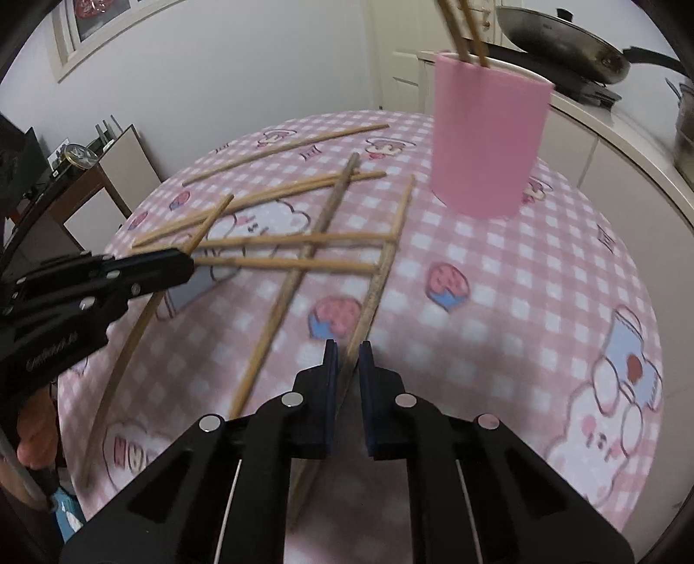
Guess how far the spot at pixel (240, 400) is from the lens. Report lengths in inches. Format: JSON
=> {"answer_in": 4.7}
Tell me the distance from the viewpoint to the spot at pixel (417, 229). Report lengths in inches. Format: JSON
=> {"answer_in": 6.9}
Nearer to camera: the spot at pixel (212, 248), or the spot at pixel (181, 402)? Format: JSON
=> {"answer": "spot at pixel (181, 402)"}
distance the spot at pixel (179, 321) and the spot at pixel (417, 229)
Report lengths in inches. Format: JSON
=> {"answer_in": 6.8}
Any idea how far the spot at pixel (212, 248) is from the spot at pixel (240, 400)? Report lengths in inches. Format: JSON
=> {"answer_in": 4.7}
